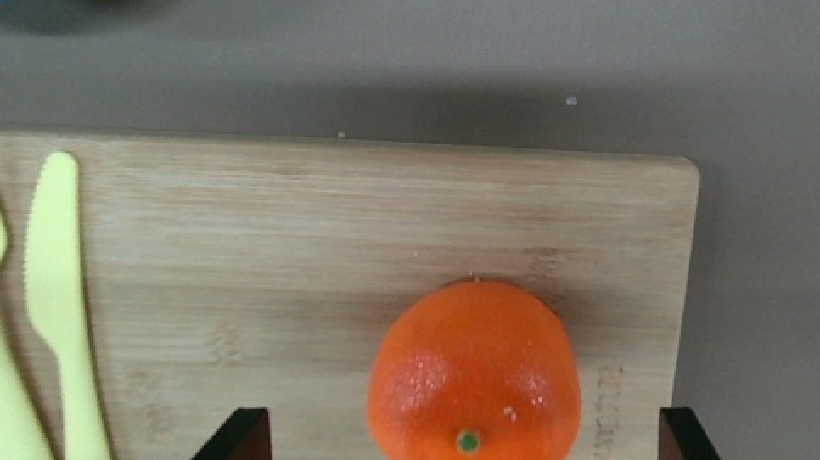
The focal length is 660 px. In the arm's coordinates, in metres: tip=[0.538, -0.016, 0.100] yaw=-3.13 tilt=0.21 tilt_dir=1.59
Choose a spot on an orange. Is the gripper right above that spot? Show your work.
Orange: pixel (474, 396)
Where the gripper would land: (476, 308)
Offset right in the picture ~ -0.001 m
Offset up in the picture ~ -0.019 m
Picture right, in the arm's axes = (cos(yaw), sin(yaw)) = (cos(-3.13), sin(-3.13)) = (-1.000, -0.012)
Picture up, in the arm's axes = (-sin(yaw), cos(yaw)) = (0.012, -1.000)
Move = offset right * picture right + offset up * picture up = -0.001 * (-1.000, -0.012) + (-0.019) * (0.012, -1.000) = (0.001, 0.019) m
Target = tip + move = (0.538, -0.016) + (0.001, 0.019) = (0.539, 0.003) m
Length of the move = sqrt(0.001**2 + 0.019**2) = 0.019 m
Lined up (within 0.02 m)? 0.019 < 0.02, so yes
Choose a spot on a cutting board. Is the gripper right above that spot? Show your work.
Cutting board: pixel (255, 267)
Where the gripper would land: (476, 308)
Offset right in the picture ~ -0.086 m
Offset up in the picture ~ 0.002 m
Picture right, in the arm's axes = (cos(yaw), sin(yaw)) = (cos(-3.13), sin(-3.13)) = (-1.000, -0.012)
Picture up, in the arm's axes = (-sin(yaw), cos(yaw)) = (0.012, -1.000)
Move = offset right * picture right + offset up * picture up = -0.086 * (-1.000, -0.012) + 0.002 * (0.012, -1.000) = (0.086, -0.001) m
Target = tip + move = (0.538, -0.016) + (0.086, -0.001) = (0.624, -0.017) m
Length of the move = sqrt(0.086**2 + (-0.001)**2) = 0.086 m
Lined up (within 0.02 m)? 0.086 >= 0.02, so no
